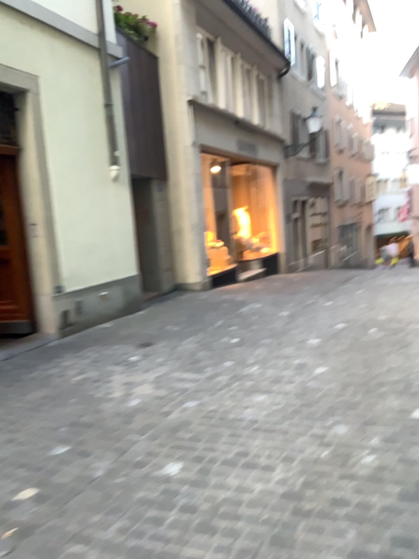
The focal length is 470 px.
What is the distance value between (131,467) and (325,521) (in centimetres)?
110

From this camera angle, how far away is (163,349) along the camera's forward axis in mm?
4961

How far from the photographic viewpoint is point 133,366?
172 inches

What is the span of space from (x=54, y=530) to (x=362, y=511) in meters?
1.37

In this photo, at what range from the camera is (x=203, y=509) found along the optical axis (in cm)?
216

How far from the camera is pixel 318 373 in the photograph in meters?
3.91

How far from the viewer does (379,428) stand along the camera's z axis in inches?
111

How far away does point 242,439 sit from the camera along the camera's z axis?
281cm

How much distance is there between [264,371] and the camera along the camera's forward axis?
4.09 meters

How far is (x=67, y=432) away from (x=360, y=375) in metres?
2.27

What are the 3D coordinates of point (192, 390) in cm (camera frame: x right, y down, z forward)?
(-13, 93, 370)

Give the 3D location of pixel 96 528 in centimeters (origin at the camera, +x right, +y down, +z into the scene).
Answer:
(-50, 114, 209)

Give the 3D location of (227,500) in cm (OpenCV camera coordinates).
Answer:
(9, 107, 220)

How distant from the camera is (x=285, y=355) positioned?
452cm

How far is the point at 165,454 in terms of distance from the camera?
8.85 ft

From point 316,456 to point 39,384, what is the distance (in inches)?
96.8
